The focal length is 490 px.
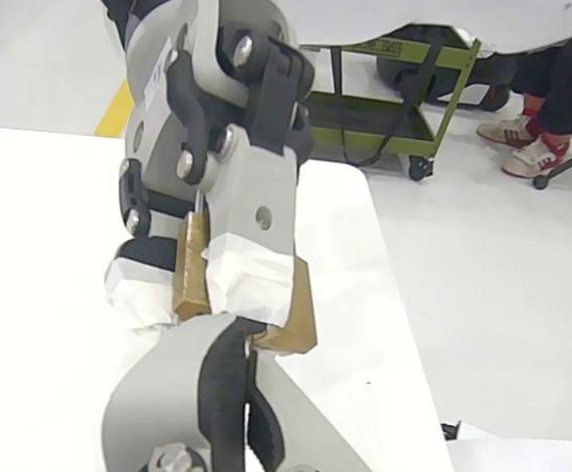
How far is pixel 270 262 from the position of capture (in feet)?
0.427

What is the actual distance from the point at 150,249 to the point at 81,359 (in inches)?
11.50

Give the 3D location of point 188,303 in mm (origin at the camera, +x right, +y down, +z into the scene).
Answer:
(-26, 17, 128)

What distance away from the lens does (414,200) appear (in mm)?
1919

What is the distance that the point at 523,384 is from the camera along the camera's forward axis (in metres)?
1.284

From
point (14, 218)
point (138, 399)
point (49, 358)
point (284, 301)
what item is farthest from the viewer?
point (14, 218)

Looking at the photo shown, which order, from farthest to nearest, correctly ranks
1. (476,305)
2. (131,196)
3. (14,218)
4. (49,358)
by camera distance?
(476,305) > (14,218) > (49,358) > (131,196)

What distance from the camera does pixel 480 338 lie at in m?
1.393

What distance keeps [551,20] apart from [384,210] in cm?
142.2

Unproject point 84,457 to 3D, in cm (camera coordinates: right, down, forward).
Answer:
(-14.6, 15.5, 31.8)

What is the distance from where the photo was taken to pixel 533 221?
1.962 m

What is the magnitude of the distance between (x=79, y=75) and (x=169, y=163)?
2.501 m

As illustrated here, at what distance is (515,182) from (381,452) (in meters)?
2.053

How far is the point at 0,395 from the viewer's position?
0.346 m

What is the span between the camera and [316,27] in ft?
1.113

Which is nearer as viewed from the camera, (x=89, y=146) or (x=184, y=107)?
(x=184, y=107)

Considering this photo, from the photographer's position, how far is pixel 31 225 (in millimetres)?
513

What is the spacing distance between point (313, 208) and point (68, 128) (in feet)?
5.525

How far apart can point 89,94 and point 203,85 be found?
92.13 inches

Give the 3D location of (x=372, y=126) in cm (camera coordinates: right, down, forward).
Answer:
(31.8, -39.6, 197.7)

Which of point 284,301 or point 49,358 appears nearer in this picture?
point 284,301

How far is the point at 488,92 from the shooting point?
265.3cm

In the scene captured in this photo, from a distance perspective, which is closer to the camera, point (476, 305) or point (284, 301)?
point (284, 301)
